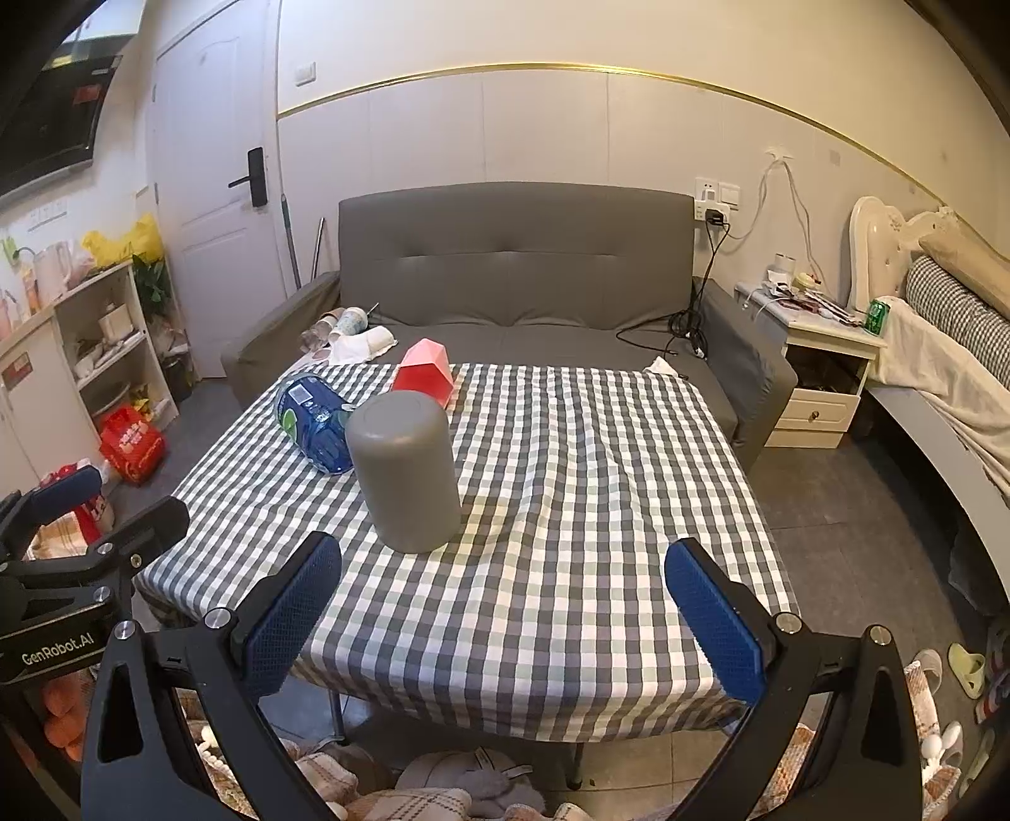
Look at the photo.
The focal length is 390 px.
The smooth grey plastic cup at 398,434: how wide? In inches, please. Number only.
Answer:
2.5
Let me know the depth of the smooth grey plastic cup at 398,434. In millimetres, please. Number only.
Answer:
224
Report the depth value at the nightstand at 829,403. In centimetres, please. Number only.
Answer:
98.5
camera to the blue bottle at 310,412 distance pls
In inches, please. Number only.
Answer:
12.3
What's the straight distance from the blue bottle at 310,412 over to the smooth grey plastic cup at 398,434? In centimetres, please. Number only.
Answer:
14.2
